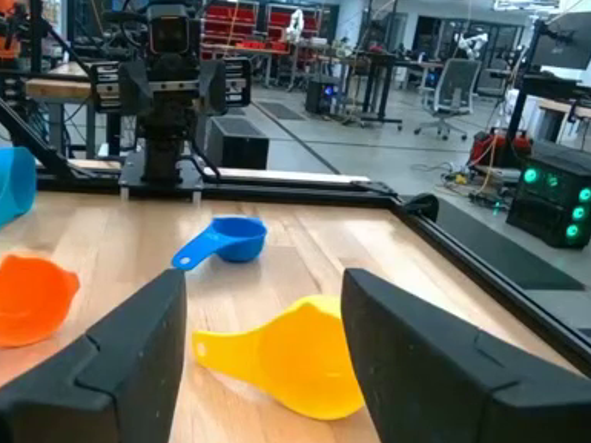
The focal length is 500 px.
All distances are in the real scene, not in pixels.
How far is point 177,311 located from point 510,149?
4.759m

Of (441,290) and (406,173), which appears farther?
(406,173)

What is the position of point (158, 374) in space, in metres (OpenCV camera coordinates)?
(-0.021, 0.024, 0.075)

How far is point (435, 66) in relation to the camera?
17.739 ft

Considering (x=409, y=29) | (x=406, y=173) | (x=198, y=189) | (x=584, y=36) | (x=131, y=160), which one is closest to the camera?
(x=198, y=189)

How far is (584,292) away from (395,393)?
129.87 inches

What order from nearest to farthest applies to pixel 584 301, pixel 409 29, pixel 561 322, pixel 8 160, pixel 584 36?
1. pixel 561 322
2. pixel 8 160
3. pixel 584 301
4. pixel 584 36
5. pixel 409 29

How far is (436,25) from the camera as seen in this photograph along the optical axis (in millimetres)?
5403

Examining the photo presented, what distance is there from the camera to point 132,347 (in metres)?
0.067

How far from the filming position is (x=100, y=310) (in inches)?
17.30

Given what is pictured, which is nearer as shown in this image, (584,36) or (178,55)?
(178,55)

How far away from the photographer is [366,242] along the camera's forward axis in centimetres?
68.8

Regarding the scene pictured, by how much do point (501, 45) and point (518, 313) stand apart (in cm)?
541.2

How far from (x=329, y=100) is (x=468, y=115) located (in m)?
1.504

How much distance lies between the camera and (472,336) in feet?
0.264

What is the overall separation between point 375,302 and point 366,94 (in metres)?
5.804

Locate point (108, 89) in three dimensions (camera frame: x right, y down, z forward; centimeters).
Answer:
(-21.2, -15.0, 54.0)

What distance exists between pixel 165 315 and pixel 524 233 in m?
4.023

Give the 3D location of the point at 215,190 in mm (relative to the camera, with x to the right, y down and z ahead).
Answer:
(-125, -48, 765)

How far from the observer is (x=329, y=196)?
2.677 feet

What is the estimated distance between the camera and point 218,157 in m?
2.534

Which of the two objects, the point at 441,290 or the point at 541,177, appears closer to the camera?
the point at 441,290

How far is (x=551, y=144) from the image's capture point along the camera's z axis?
4.024 meters
